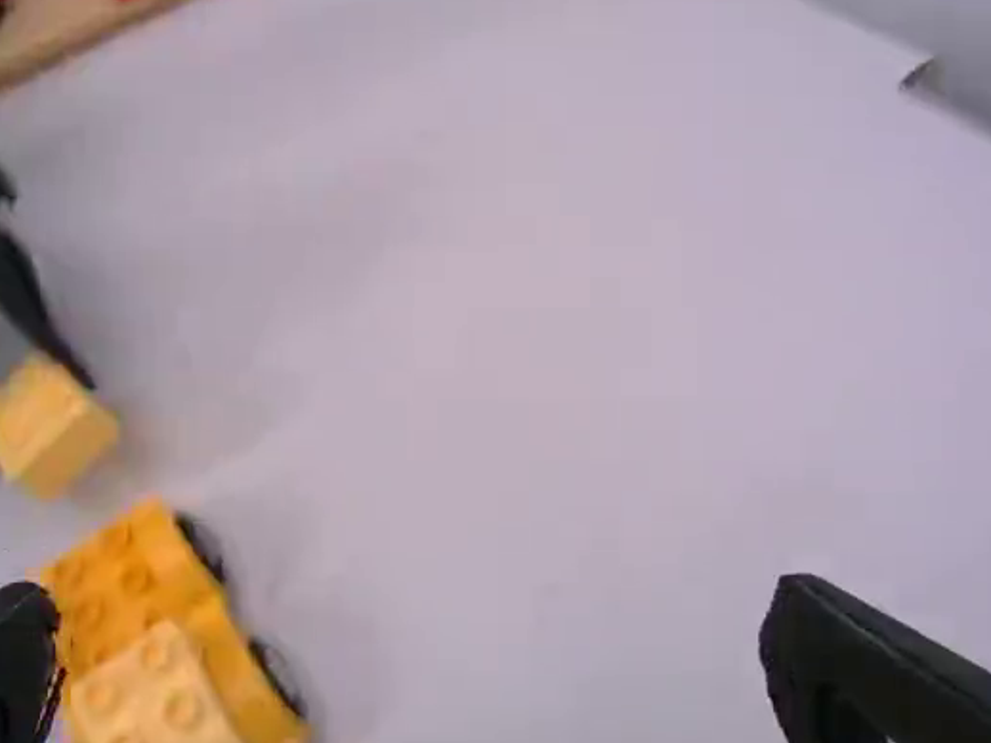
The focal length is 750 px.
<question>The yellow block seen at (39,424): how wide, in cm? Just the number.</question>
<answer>3.3</answer>
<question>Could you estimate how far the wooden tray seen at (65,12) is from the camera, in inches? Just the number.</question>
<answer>17.3</answer>
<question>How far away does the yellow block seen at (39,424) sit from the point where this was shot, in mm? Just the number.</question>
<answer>224</answer>
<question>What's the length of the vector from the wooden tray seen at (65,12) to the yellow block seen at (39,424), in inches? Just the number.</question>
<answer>12.7</answer>
